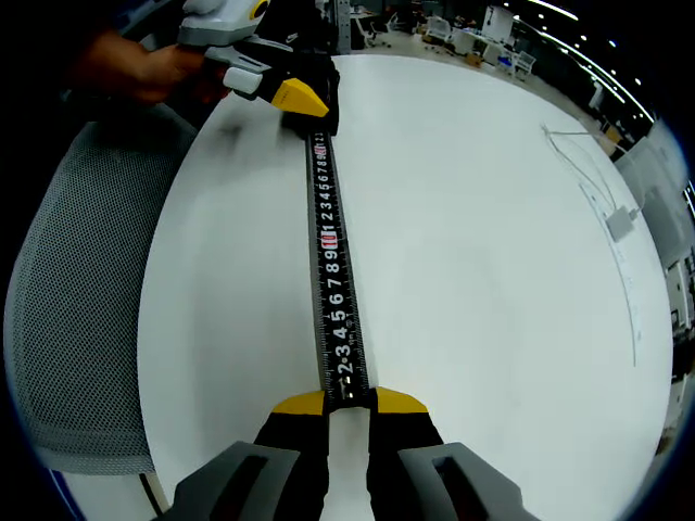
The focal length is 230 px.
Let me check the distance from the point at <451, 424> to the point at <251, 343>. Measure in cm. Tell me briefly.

Just about 13.8 centimetres.

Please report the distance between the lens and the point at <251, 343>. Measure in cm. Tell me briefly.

13.3 centimetres, roughly.

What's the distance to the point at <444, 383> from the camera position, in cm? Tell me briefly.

Approximately 12.4 centimetres.

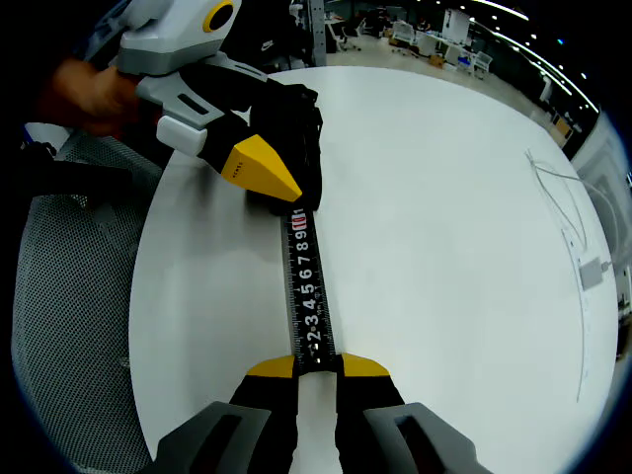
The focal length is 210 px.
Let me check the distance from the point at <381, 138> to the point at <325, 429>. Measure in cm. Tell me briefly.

Just about 27.2 centimetres.

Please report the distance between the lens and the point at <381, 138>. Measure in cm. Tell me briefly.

20.2 centimetres, roughly.

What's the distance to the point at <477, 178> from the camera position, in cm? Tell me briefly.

Approximately 18.1 centimetres.

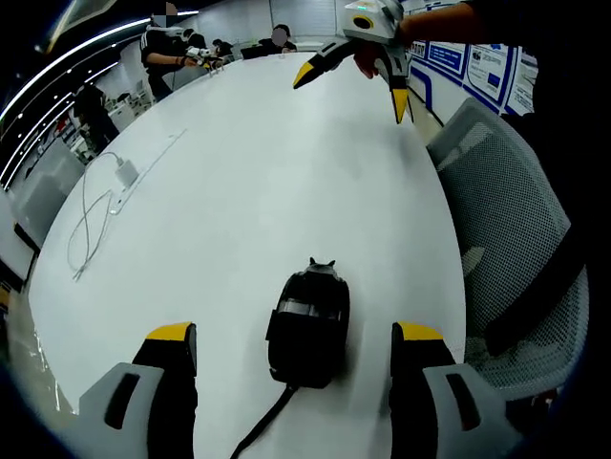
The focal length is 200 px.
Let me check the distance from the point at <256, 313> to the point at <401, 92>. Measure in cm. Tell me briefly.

Just about 31.3 centimetres.

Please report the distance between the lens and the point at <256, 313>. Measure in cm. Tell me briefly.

18.4 centimetres, roughly.

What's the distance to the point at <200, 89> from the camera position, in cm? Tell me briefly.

Approximately 70.0 centimetres.

